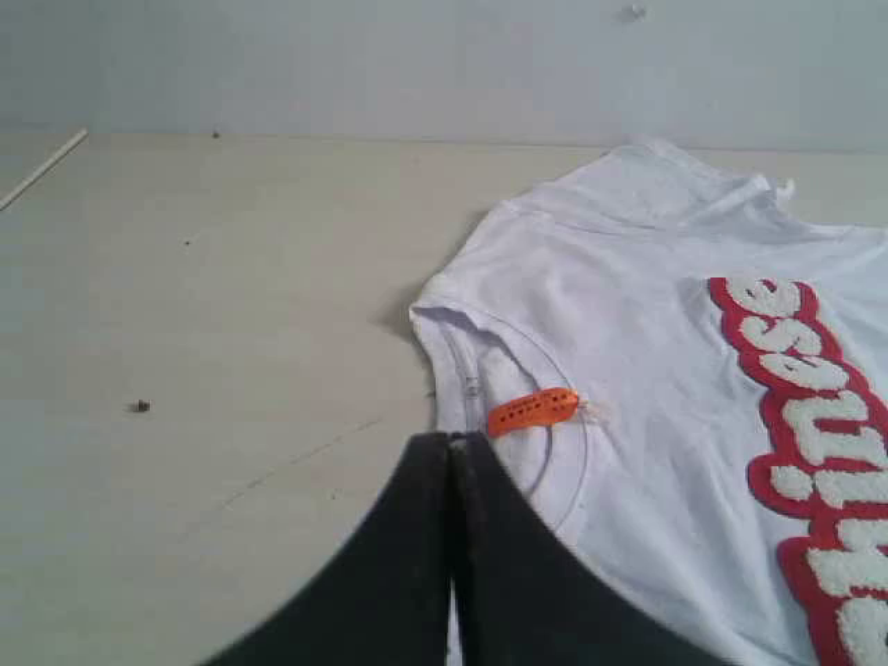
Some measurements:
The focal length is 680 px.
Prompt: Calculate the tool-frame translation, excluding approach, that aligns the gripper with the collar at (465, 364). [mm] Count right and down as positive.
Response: [13, 103]

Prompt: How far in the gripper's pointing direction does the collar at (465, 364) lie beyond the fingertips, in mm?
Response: 261

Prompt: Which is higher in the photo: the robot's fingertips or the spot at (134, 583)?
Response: the robot's fingertips

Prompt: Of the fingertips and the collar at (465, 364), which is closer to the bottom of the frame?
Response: the fingertips

